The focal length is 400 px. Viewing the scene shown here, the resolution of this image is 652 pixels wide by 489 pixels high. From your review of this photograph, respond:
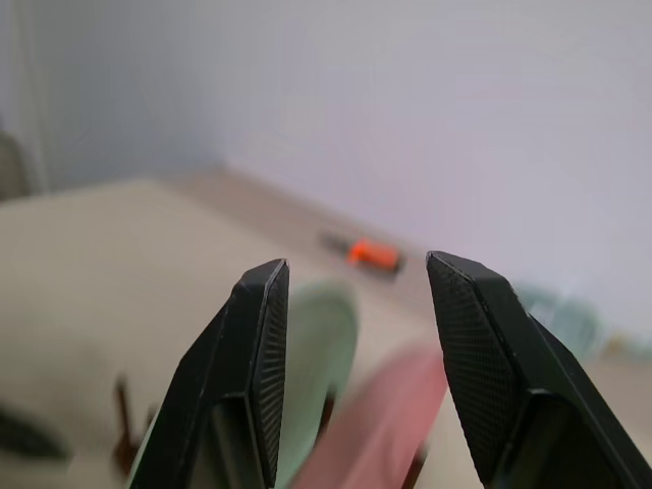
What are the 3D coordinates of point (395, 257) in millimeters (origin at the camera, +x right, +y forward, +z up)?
(129, 693, -23)

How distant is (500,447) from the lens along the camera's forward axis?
6.5 centimetres

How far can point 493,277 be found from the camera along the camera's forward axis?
77mm

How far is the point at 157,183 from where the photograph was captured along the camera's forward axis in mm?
855

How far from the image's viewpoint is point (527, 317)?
67 mm

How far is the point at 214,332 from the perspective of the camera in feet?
0.227

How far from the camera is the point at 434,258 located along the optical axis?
0.098 meters

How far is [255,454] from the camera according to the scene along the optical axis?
6.5cm

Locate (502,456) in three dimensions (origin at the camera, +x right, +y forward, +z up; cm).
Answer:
(3.0, 6.5, -3.5)

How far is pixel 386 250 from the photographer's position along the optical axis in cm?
70.3

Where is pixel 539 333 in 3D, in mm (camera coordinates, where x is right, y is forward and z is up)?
(35, 65, -15)

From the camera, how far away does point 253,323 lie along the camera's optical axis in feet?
0.226
